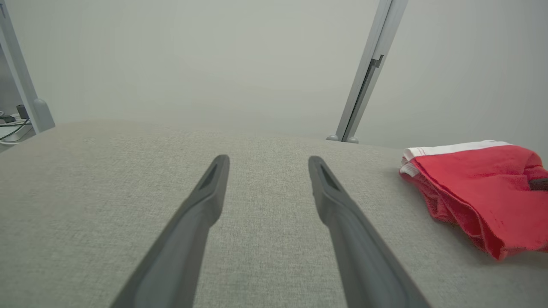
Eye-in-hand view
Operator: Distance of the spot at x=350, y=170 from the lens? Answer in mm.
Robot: 302
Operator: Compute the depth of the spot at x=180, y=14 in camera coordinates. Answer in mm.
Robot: 520
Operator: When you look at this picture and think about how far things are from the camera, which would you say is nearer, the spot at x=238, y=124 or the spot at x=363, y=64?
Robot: spot at x=363, y=64
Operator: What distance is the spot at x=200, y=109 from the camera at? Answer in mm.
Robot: 651
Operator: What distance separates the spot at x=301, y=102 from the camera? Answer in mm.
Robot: 639
